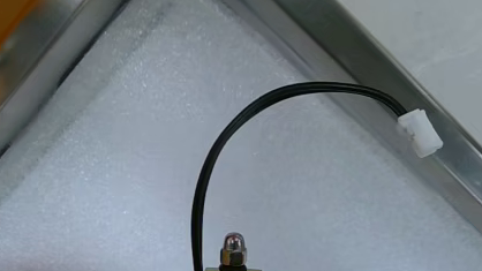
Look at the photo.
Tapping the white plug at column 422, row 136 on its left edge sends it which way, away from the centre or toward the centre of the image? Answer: Away from the centre
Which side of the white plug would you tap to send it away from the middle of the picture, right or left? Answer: Left
